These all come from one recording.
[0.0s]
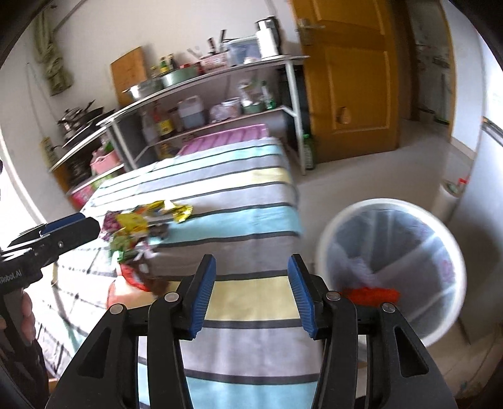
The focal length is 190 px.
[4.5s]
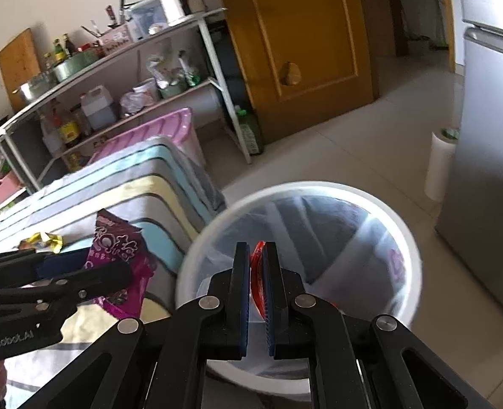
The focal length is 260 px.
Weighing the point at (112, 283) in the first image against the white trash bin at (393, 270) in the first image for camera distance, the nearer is the point at (112, 283) in the first image.
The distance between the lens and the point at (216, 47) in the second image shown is 109 cm.
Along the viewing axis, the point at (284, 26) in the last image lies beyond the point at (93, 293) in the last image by 89 cm.
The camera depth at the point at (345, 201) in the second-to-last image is 95 cm.
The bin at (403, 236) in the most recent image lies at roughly 23 cm from the camera.
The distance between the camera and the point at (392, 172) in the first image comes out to 103 cm.
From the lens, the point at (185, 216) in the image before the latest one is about 28 cm away.
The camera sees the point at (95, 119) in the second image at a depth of 114 cm.
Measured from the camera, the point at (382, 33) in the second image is 195 cm away.
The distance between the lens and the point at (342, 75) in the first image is 87 cm.
